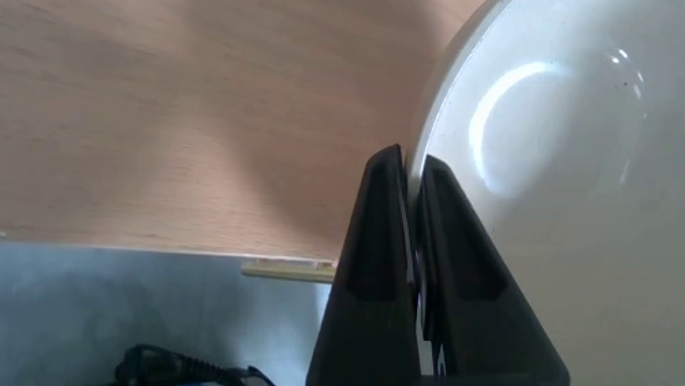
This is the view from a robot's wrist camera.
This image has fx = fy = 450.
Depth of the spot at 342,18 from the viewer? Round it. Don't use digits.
Seventeen centimetres.

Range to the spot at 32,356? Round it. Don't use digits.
Seventy-four centimetres.

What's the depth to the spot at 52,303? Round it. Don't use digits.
Seventy-six centimetres.

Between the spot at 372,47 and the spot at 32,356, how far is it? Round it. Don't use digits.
Eighty-two centimetres.

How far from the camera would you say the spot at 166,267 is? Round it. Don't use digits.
Eighty-eight centimetres.

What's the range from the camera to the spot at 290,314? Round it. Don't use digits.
One hundred three centimetres.

